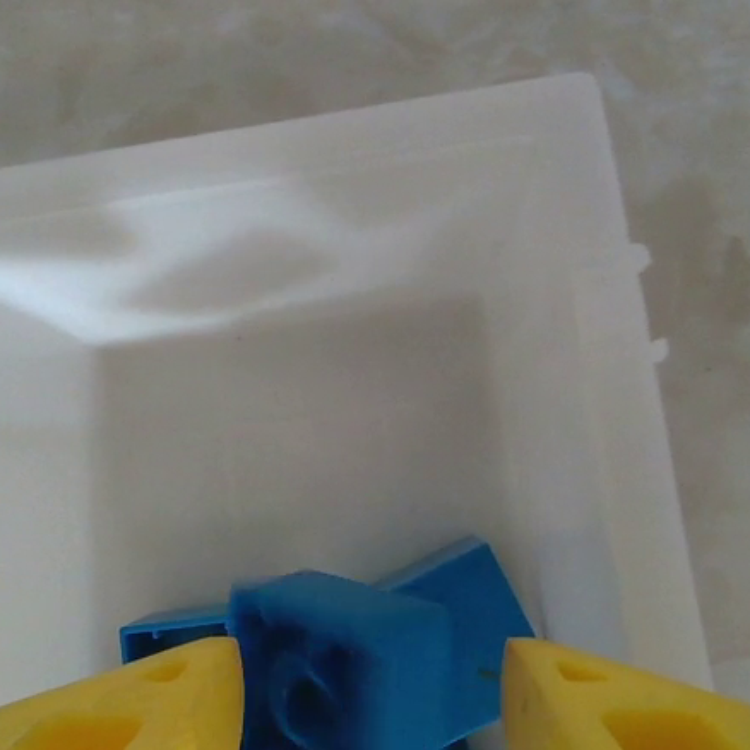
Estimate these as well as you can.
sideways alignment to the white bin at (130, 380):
Left 6.2 cm.
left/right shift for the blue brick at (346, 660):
Left 0.4 cm.
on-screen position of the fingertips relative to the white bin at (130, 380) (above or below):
Below.
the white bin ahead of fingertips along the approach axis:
9.3 cm.
